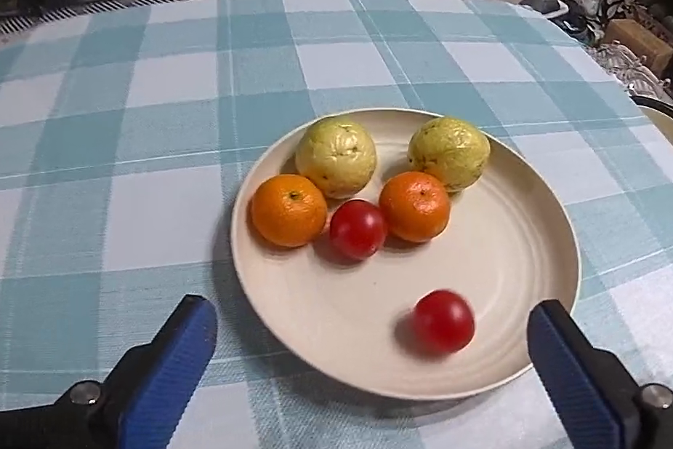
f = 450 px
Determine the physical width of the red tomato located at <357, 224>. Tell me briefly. The real-world width of the red tomato located at <357, 224> is close to 3.0cm.
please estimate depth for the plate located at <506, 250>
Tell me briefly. The estimated depth of the plate located at <506, 250> from the camera is 26.5cm.
